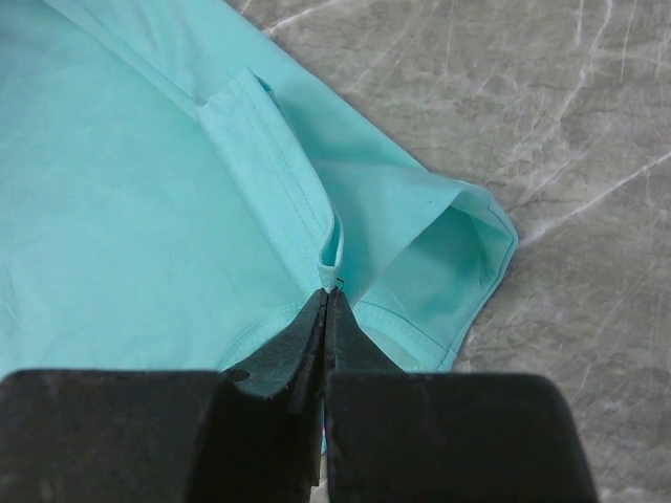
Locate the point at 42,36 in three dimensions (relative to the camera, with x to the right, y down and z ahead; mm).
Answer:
(-243, -172, 328)

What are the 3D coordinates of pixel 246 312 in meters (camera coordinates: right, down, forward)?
(-0.064, 0.042, 0.272)

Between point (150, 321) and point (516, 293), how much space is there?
0.797 ft

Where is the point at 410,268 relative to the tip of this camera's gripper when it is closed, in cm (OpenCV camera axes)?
(4.5, -0.7, 9.9)

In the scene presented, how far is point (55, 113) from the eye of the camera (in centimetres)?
32.1

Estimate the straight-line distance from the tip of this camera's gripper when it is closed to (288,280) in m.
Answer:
0.12

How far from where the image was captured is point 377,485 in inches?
1.13

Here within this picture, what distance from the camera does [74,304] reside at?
12.04 inches

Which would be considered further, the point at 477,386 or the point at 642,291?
the point at 642,291

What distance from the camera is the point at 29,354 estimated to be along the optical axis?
1.026 ft

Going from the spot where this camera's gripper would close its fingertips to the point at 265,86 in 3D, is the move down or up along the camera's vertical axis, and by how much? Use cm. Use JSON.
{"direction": "up", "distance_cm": 10.6}

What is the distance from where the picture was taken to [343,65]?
0.887 feet

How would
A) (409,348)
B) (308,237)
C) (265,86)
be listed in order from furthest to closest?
(409,348), (265,86), (308,237)

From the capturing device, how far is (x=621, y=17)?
233mm

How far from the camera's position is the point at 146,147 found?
0.981 feet

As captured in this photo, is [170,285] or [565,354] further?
[170,285]

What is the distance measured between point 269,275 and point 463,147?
146 millimetres

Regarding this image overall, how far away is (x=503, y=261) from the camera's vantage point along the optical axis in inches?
9.21

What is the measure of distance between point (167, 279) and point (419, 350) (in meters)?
0.18

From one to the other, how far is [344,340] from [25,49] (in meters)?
0.40

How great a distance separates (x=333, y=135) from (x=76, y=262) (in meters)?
0.22

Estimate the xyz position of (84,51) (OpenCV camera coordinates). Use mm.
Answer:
(-202, -154, 317)

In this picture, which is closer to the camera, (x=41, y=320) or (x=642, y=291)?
(x=642, y=291)

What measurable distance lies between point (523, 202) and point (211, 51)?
0.763ft

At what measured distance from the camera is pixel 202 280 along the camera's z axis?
0.28 meters

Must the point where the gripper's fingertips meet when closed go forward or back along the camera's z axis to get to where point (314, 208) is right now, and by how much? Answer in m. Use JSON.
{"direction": "forward", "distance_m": 0.030}

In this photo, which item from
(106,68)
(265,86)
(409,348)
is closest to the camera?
(265,86)
